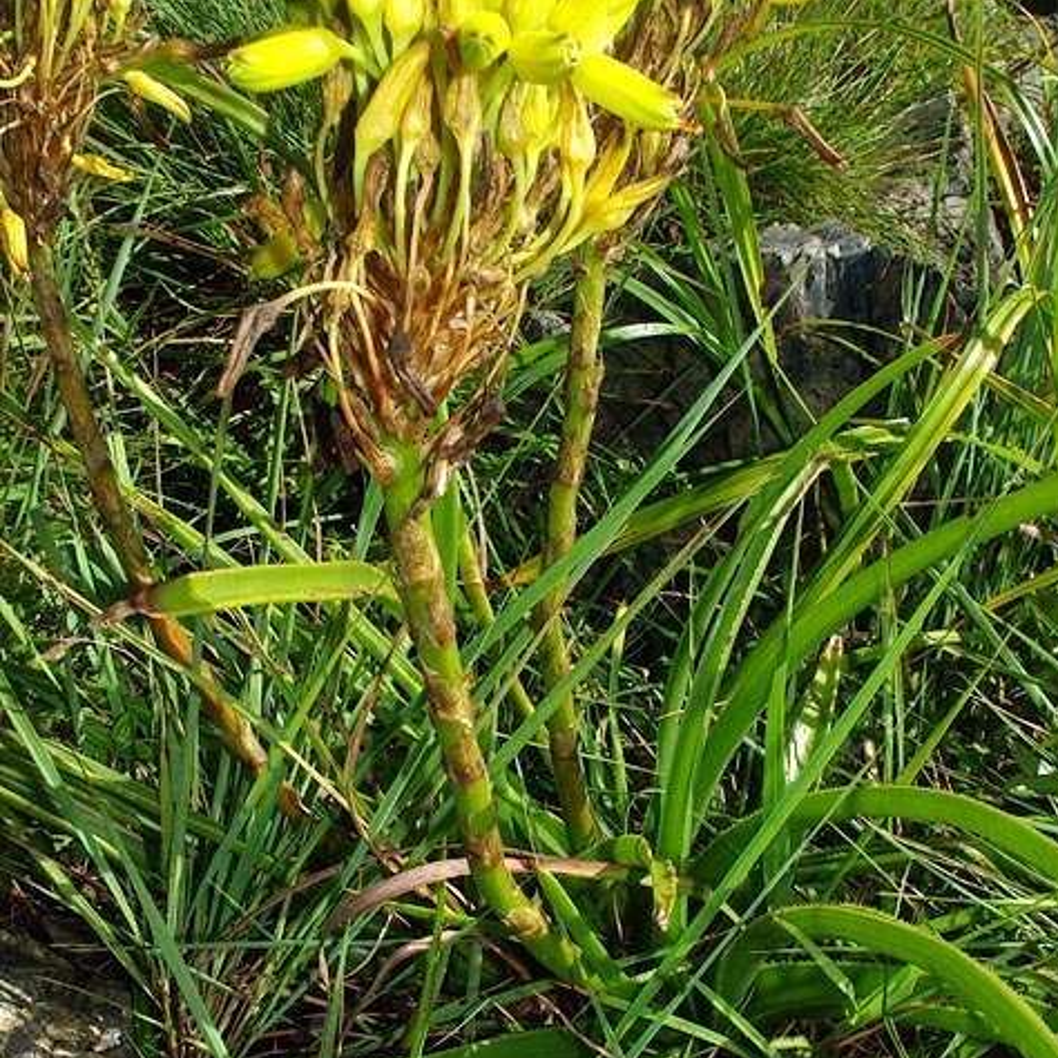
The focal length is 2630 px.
Input: Estimate the distance from the camera to the green stem segment at pixel <563, 543>. Use metres.
Output: 0.999
Input: How much distance separates the camera from the green leaf at pixel <268, 588>? Use metres.
Output: 0.854
Input: How far is the green leaf at pixel <268, 588> from the green stem segment at pixel <563, 543>? Use metres.
Output: 0.173
